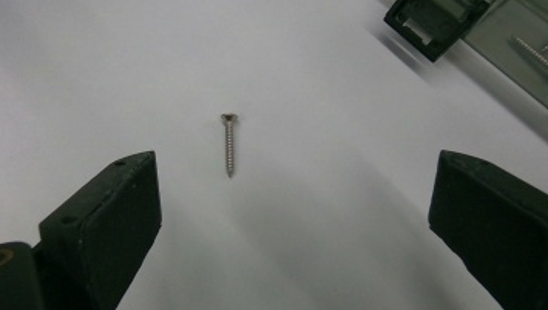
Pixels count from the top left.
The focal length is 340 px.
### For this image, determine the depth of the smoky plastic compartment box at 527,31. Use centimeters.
Around 11.4 cm

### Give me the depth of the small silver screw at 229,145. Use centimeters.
Around 13.3 cm

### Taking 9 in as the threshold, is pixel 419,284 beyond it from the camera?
No

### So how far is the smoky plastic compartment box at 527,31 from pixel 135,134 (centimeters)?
Around 14.9 cm

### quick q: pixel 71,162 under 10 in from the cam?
Yes

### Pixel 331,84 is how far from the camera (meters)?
Around 0.139 m

